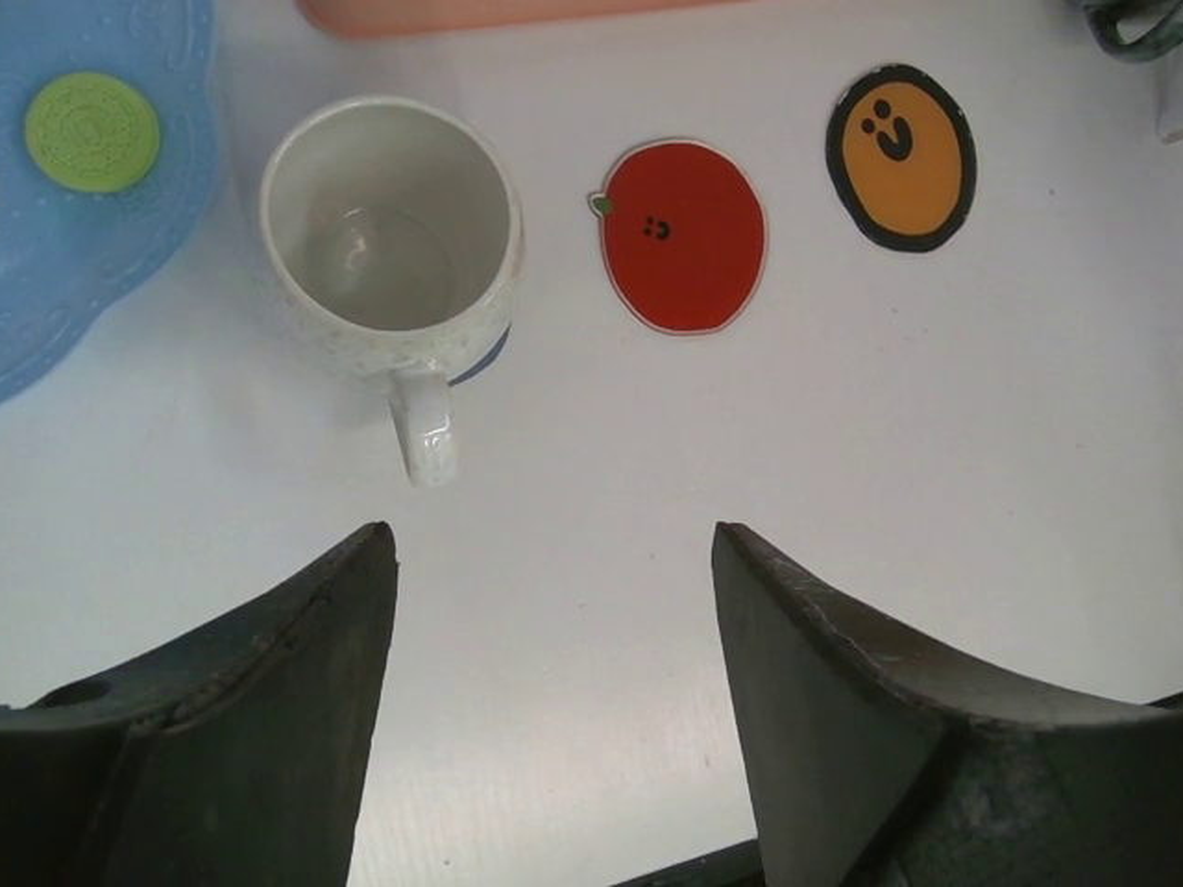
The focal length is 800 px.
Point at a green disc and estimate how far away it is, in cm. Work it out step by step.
Pixel: (93, 124)
Edge pixels: (26, 133), (159, 133)
Size in pixels = 159 − 26 = 133 px
Real size ≈ 4.6 cm
Distance from the camera = focal length × real size / size in pixels = 800 × 4.6 / 133 = 27.7 cm
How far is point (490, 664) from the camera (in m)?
0.33
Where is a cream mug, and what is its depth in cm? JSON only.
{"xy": [392, 231], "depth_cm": 31.9}
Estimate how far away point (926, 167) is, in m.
0.39
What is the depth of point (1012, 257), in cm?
40.0
